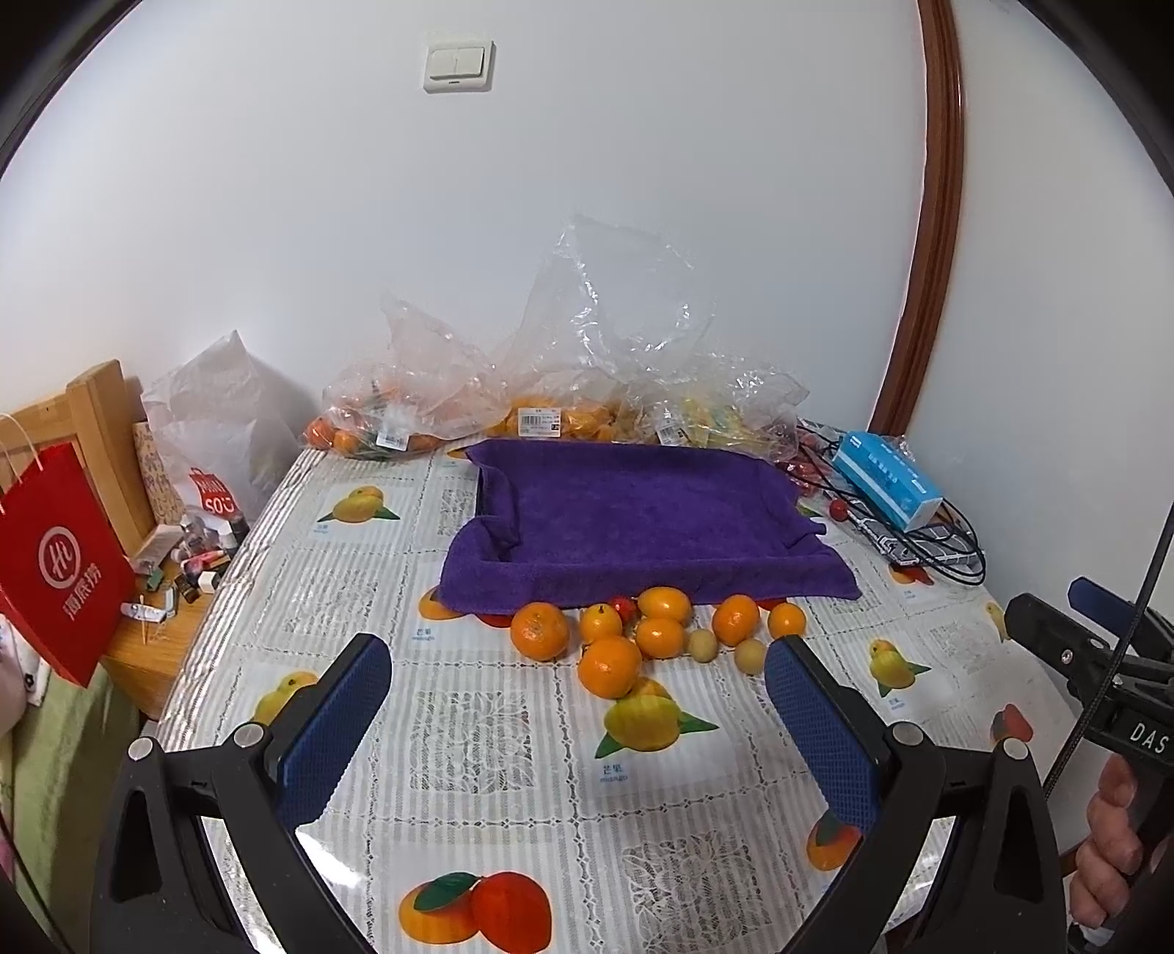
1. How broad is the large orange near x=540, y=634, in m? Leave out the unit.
0.041
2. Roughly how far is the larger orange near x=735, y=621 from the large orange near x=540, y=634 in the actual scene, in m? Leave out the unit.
0.148
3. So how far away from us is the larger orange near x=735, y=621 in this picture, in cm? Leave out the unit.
32.5
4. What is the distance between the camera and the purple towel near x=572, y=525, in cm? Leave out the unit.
44.4
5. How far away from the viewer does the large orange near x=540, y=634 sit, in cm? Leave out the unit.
30.3
